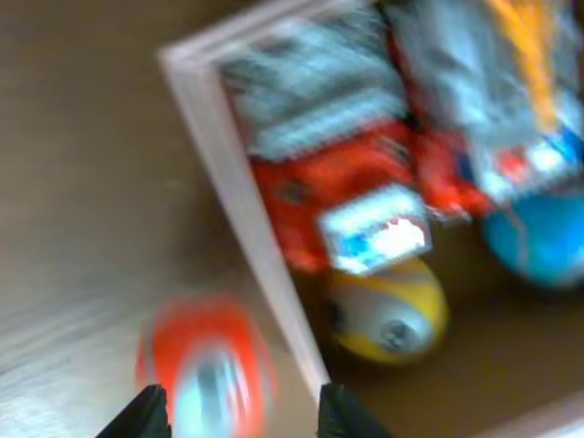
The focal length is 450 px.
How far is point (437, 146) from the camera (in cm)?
18.1
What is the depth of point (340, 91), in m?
0.157
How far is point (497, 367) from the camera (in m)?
0.220
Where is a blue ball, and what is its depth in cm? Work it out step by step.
Pixel: (557, 236)
Opposite edges: (543, 193), (578, 284)
Size in the image = sqrt((578 - 543)^2 + (284 - 193)^2) = 97 px
Actual size ≈ 4.7 cm
Depth = focal length * actual size / size in the image = 450 * 4.7 / 97 = 21.8 cm
